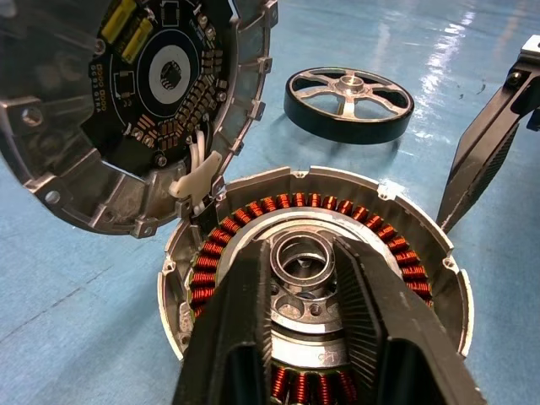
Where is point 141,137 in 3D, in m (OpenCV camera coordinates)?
(-0.037, -0.020, 0.095)

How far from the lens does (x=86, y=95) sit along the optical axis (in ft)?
0.243

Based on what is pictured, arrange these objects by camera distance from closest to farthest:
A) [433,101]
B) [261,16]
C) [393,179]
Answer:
[261,16]
[393,179]
[433,101]

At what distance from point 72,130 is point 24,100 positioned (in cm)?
1.3

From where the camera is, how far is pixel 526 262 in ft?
0.510

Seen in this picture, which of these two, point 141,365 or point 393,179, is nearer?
point 141,365

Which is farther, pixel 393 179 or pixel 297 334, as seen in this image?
pixel 393 179

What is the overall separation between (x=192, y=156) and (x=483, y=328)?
12.9 centimetres

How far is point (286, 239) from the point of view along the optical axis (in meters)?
0.108

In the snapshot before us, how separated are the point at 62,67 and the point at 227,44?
55mm

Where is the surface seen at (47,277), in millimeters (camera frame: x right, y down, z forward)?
(-94, 29, 140)

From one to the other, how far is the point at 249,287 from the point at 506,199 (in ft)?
0.595

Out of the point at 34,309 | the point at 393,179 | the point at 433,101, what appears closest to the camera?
the point at 34,309

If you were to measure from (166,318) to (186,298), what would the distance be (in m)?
0.012

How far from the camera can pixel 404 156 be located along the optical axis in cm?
21.5

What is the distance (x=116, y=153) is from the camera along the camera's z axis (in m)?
0.089

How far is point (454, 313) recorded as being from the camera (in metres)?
0.099

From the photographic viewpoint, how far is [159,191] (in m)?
0.105

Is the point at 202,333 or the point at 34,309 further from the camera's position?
the point at 34,309

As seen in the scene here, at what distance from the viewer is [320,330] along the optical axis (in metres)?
0.090

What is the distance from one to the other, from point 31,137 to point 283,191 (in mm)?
86

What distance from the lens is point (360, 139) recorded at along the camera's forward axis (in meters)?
0.203

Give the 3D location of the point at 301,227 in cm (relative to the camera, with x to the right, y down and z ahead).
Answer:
(1.1, 0.7, 11.4)
